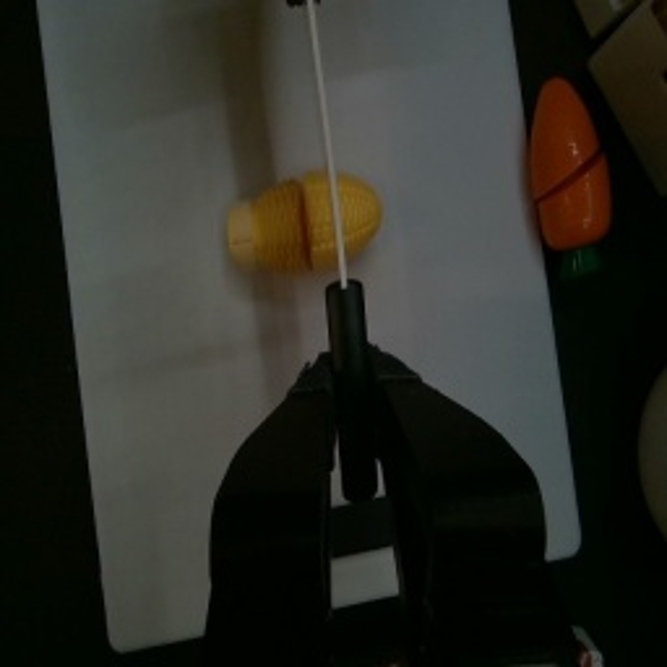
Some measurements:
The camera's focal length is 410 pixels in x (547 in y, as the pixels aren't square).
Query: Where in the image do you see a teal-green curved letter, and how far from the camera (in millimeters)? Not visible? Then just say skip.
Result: skip
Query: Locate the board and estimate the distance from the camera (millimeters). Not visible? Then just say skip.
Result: (x=157, y=392), 236 mm
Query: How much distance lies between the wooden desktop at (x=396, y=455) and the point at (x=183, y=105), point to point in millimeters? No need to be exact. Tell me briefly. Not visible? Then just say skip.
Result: skip
